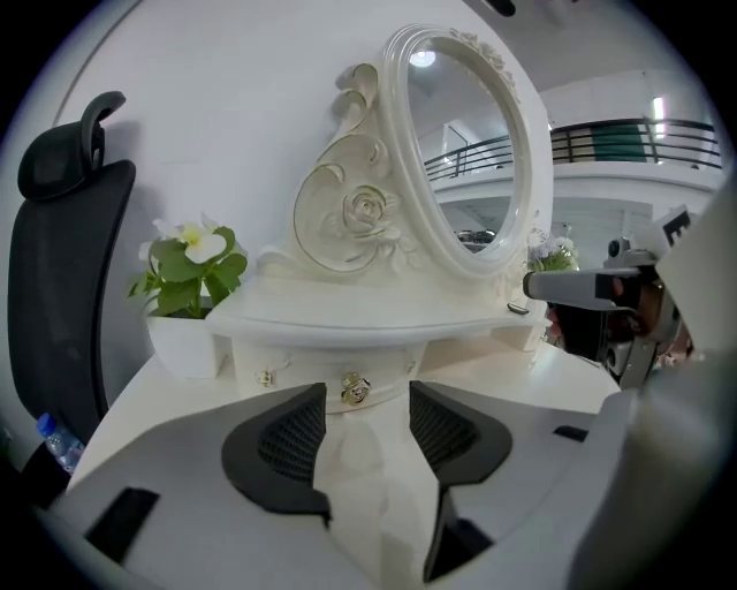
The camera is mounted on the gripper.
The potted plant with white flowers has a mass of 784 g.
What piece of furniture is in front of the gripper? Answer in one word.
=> Vanity
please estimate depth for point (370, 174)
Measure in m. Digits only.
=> 0.206
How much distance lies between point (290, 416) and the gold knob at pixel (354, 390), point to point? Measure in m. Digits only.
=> 0.077
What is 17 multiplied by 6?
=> 102
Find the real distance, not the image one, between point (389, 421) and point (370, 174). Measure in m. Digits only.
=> 0.287
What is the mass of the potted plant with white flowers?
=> 784 g
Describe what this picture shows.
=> A robot gripper is open in front of an ornate white dressing table with an oval mirror, with a potted plant and a black chair to the left.
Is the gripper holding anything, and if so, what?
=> No, its jaws are open and nothing is held between them.
